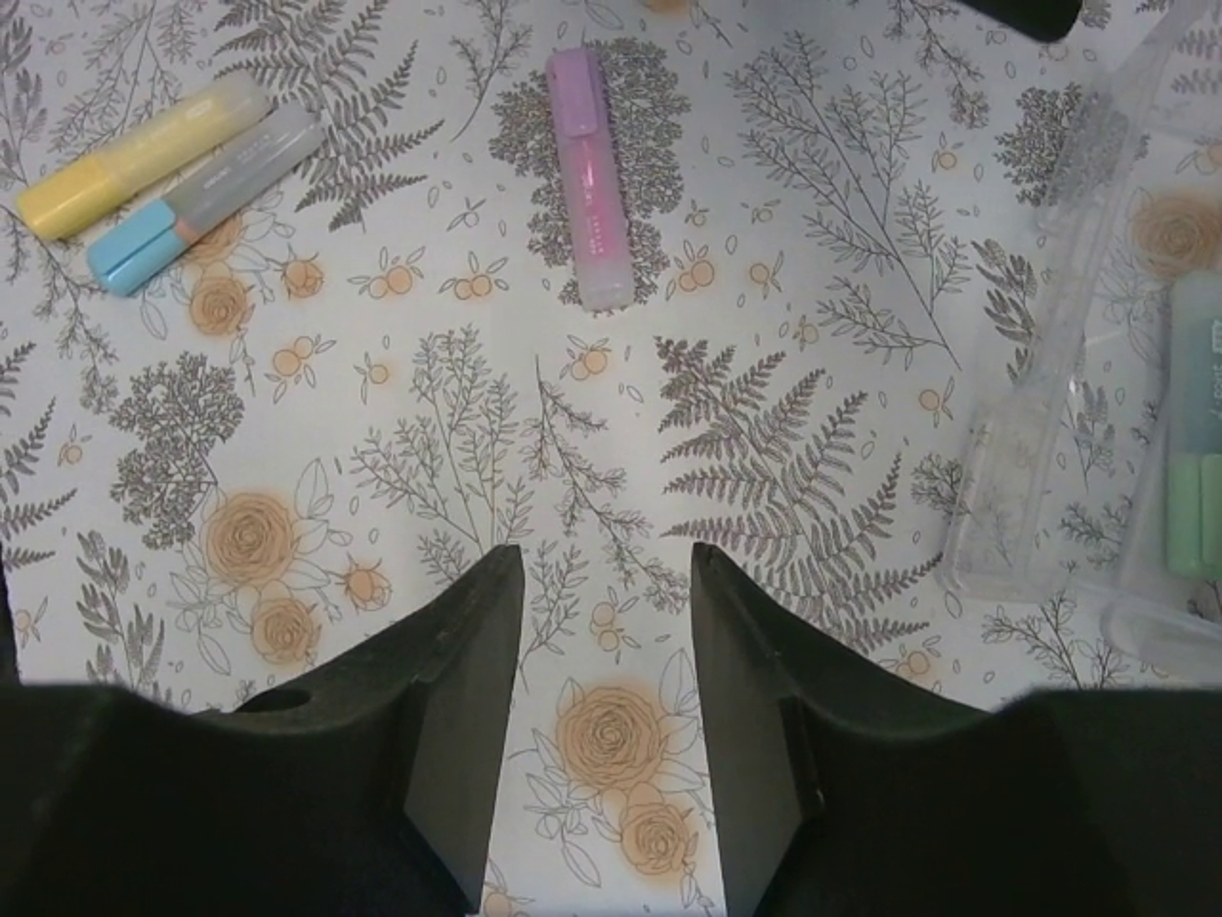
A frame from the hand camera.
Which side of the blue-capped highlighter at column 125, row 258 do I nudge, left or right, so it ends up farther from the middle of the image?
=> right
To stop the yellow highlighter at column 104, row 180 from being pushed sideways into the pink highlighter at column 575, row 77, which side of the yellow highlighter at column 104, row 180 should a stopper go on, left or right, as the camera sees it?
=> right
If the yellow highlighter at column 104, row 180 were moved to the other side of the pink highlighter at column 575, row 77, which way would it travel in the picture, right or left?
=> right
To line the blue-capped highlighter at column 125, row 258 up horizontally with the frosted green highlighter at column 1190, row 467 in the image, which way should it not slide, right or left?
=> left
